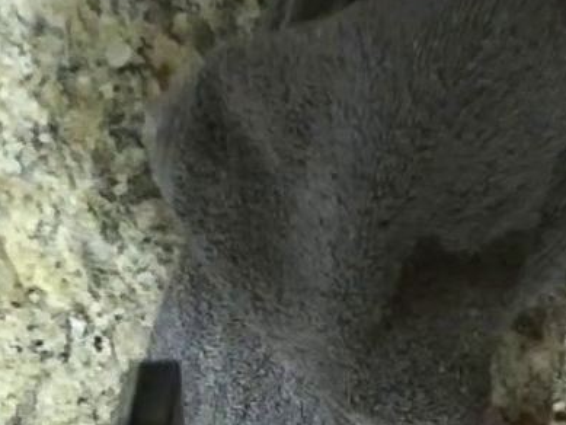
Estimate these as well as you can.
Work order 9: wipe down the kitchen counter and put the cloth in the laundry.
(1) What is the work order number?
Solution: Work order 9
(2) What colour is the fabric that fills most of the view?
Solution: The fabric is dark grey.
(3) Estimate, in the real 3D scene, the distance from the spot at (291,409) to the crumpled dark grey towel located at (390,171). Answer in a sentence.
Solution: From the spot at (291,409) to the crumpled dark grey towel located at (390,171) it is 14.8 centimetres.
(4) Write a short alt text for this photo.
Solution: A crumpled cloth lies on a speckled countertop, seen close up.
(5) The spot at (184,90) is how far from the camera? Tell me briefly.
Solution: The spot at (184,90) is at a depth of 32.8 centimetres.
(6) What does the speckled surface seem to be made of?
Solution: Granite or similar stone
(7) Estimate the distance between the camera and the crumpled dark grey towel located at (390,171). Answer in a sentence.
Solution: The z-distance from the camera to the crumpled dark grey towel located at (390,171) is 29.4 centimetres.
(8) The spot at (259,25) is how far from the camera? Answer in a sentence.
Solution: The camera sees the spot at (259,25) at a depth of 37.3 centimetres.
